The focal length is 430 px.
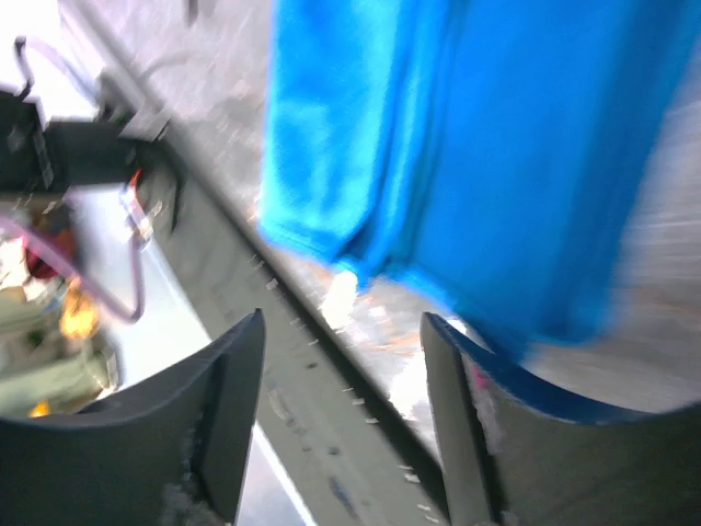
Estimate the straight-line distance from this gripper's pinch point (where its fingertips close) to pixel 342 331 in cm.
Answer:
7.5

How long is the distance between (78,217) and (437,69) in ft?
2.39

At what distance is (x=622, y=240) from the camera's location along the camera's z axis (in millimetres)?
117

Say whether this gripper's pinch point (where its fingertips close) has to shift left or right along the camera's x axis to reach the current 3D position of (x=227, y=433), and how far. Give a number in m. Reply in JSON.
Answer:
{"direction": "left", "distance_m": 0.027}

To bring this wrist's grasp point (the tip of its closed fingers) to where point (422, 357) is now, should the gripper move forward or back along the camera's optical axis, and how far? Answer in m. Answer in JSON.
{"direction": "forward", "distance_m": 0.035}

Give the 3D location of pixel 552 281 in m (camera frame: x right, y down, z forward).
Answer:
(0.063, 0.005, 0.132)

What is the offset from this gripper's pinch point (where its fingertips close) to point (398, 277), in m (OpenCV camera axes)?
(0.022, -0.015, 0.026)

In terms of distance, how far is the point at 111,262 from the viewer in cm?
58.6

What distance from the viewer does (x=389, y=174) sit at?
0.17 meters

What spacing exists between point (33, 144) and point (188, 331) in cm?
19.4

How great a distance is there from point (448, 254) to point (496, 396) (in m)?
0.08

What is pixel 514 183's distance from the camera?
13.5 cm

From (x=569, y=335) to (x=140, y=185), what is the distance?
38.2cm

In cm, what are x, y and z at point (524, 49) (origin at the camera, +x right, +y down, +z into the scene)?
(5.1, -6.3, 12.4)

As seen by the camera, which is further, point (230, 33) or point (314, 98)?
point (230, 33)

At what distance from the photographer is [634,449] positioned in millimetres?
44

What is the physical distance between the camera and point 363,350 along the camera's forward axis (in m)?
0.21

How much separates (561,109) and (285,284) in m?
0.18

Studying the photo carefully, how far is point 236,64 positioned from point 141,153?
17.0 centimetres

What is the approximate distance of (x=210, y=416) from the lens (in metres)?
0.09

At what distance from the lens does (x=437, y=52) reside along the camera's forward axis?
0.465 ft

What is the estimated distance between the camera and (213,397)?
0.09 metres

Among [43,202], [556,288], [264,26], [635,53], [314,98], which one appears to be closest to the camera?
[635,53]

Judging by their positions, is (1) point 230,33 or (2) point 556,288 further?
(1) point 230,33

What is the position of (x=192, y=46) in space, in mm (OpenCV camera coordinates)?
(-105, -146, 286)

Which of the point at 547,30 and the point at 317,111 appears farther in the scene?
the point at 317,111

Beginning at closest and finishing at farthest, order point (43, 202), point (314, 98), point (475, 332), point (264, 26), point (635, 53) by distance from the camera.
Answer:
point (635, 53) < point (475, 332) < point (314, 98) < point (264, 26) < point (43, 202)
